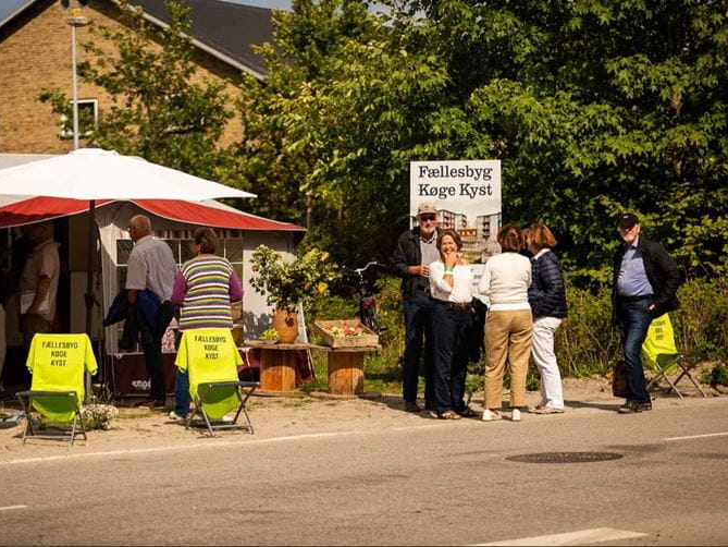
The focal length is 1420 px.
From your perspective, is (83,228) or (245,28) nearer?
(83,228)

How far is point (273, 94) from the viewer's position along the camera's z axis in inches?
1358

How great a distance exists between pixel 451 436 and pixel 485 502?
403 centimetres

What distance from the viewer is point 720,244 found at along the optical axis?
23.6 meters

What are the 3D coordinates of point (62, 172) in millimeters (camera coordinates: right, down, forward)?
(-3011, -1006, 14127)

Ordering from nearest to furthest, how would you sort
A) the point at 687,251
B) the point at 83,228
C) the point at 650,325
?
1. the point at 650,325
2. the point at 83,228
3. the point at 687,251

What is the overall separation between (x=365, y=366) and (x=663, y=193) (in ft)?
23.2

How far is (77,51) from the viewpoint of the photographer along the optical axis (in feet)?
148

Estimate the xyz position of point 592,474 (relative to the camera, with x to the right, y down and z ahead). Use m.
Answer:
(1.57, 1.38, 9.73)

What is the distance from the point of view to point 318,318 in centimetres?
2590

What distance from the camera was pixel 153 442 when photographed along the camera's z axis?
41.1 feet

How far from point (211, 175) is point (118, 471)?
25588 mm

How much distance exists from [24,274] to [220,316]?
3.81 meters

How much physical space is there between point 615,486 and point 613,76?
52.5 ft

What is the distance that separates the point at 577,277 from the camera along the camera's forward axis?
924 inches

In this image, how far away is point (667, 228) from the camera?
23569 millimetres

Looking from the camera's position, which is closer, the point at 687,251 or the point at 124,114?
the point at 687,251

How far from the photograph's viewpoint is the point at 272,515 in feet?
26.8

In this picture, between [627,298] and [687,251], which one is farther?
[687,251]

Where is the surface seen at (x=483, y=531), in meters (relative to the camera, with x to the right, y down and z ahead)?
(0.64, 1.37, 7.54)

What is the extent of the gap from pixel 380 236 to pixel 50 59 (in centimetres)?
1976

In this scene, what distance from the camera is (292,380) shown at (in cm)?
1659

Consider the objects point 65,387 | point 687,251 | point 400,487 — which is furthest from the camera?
point 687,251
